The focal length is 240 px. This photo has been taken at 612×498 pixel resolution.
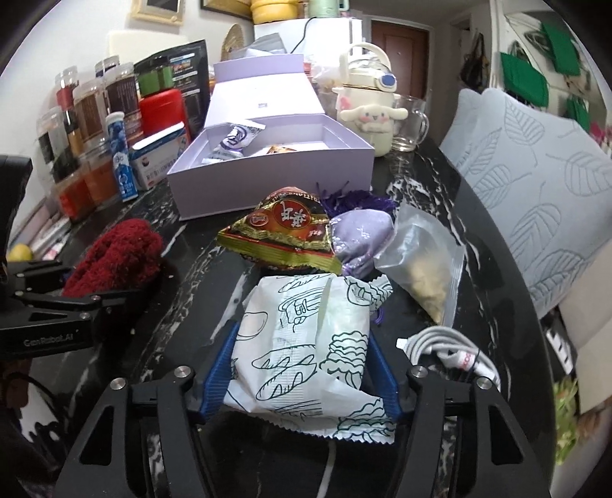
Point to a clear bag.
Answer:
(425, 261)

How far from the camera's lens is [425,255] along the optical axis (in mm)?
143

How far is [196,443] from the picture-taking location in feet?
0.158

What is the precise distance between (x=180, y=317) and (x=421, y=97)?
4188 mm

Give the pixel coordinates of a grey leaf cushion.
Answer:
(536,192)

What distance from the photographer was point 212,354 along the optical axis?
9.0 cm

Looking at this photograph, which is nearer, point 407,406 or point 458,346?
point 407,406

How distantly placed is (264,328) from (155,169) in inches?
14.19

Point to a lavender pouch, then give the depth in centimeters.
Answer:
[360, 238], 14.3 centimeters

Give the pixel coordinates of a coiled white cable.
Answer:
(451,349)

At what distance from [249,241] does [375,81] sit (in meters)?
0.299

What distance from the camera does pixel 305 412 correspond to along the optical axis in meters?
0.074

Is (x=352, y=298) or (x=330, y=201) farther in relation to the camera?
(x=330, y=201)

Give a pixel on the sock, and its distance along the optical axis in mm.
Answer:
(119, 257), 135 mm

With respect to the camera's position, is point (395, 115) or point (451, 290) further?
point (395, 115)

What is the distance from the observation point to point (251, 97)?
1.281ft

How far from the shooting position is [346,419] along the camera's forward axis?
0.074 meters

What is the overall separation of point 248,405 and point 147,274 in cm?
13.5

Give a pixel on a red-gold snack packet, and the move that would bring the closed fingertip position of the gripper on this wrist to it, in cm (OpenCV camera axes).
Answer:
(283,234), offset (-1.2, -5.4, 2.1)

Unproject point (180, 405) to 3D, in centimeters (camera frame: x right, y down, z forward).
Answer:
(-3.9, 4.6, 5.8)

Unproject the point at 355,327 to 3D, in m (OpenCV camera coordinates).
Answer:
(0.022, 0.027, 0.093)

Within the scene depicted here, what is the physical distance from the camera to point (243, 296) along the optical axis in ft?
0.540

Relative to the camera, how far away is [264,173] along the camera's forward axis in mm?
222
